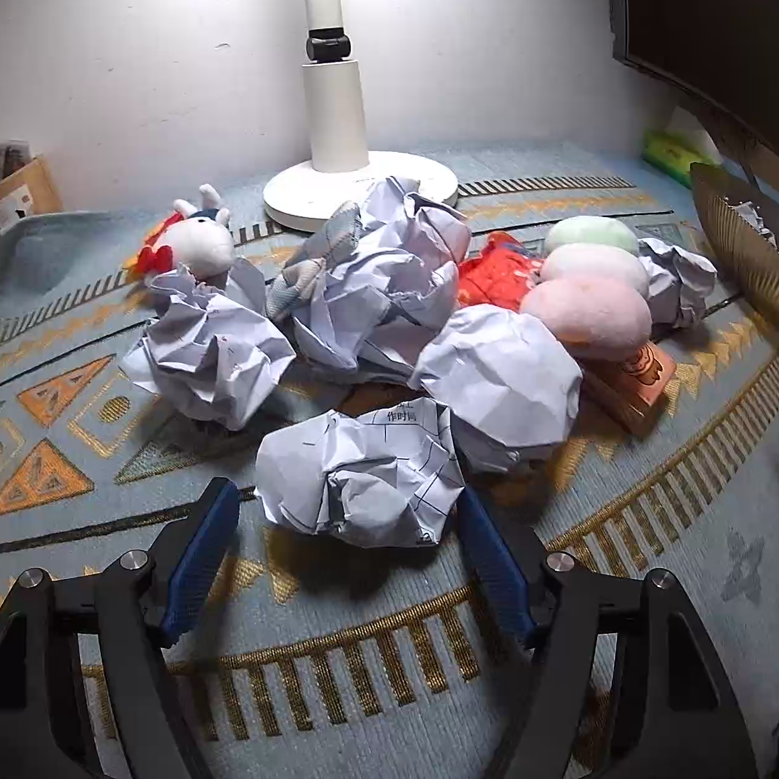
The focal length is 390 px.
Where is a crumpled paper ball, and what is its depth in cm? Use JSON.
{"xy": [361, 473], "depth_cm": 9.8}
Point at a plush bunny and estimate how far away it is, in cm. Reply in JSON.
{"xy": [199, 241], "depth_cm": 20.3}
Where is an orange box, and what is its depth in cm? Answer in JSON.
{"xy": [629, 385], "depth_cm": 12.6}
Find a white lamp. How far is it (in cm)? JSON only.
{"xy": [336, 122], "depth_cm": 25.8}
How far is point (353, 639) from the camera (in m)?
0.100
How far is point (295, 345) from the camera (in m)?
0.159
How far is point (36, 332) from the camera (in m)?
0.228
